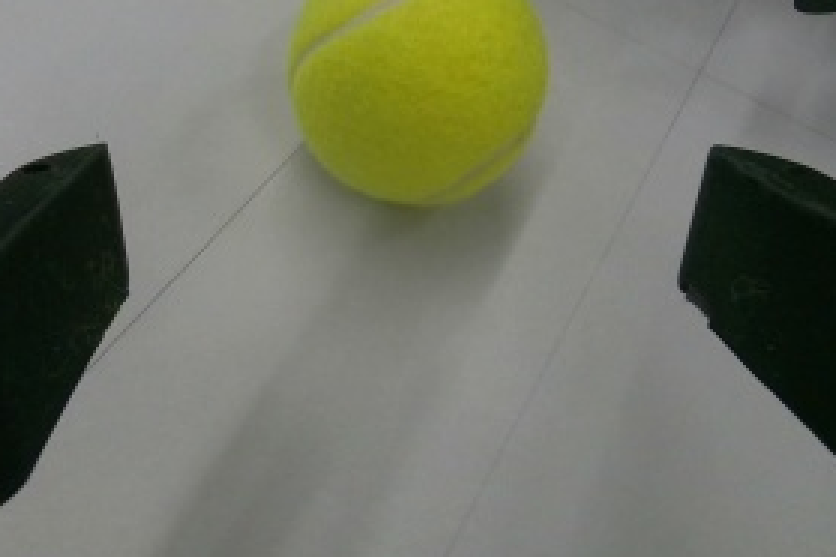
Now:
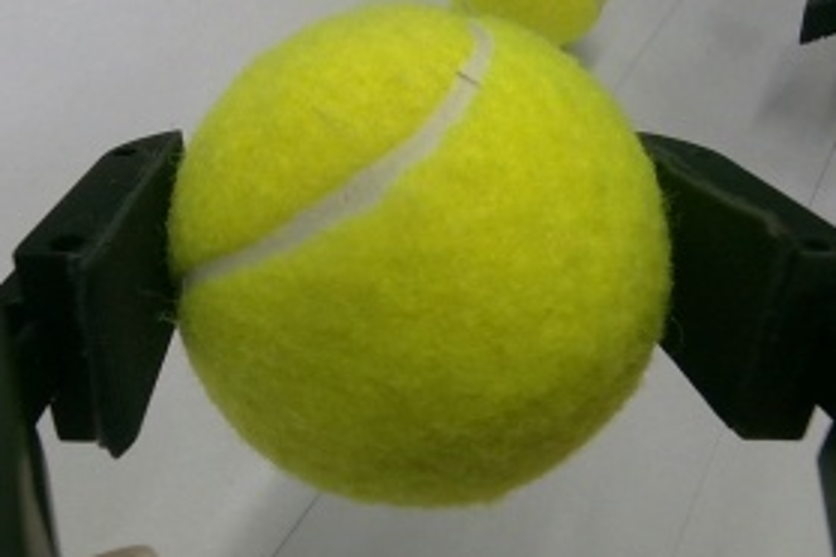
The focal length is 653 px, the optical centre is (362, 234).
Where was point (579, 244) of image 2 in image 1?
moved
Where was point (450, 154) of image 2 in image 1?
moved
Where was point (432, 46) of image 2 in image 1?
moved
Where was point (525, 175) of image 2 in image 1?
moved
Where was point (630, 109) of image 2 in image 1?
out of view
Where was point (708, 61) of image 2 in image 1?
out of view
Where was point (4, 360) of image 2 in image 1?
on the gripper
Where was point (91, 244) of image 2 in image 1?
on the gripper
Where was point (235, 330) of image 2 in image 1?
moved
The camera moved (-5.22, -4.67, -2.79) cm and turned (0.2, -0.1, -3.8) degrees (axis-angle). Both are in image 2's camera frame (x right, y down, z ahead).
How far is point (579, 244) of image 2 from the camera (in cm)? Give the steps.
In image 1: it moved, so can't triangulate
Depth by eye ≈ 7.6 cm
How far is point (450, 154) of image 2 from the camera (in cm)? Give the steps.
In image 1: it moved, so can't triangulate
Depth by eye ≈ 7.4 cm
